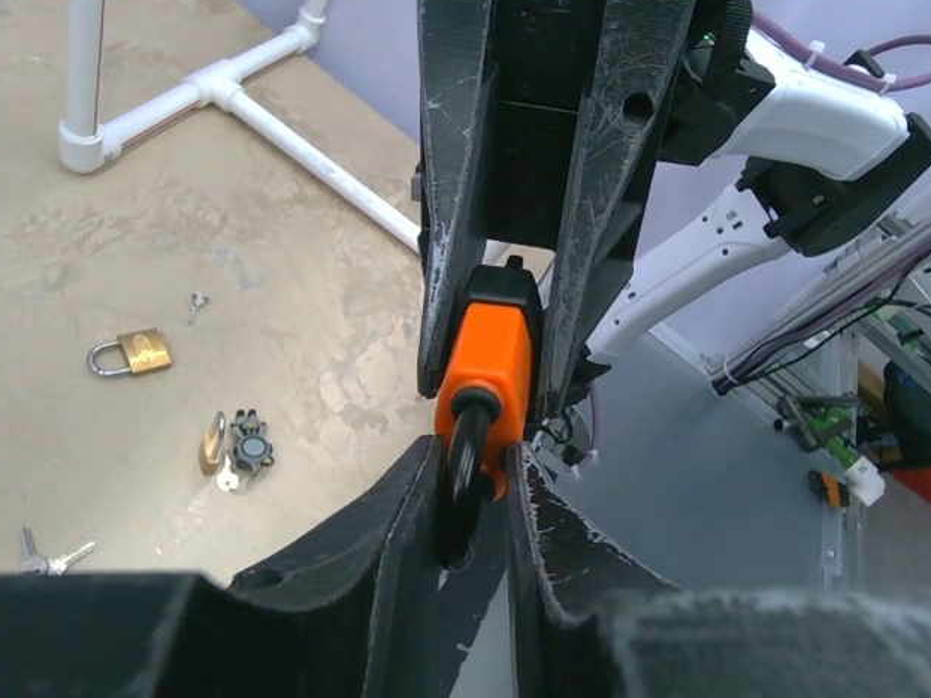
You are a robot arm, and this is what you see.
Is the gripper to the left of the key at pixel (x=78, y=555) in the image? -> No.
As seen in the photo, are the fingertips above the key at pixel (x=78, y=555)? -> Yes.
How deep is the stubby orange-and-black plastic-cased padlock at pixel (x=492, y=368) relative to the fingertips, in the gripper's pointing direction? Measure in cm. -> 0.9 cm.
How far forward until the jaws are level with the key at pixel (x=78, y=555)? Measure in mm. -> 108 mm.
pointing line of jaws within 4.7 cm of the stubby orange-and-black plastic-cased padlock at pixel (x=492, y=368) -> Yes.
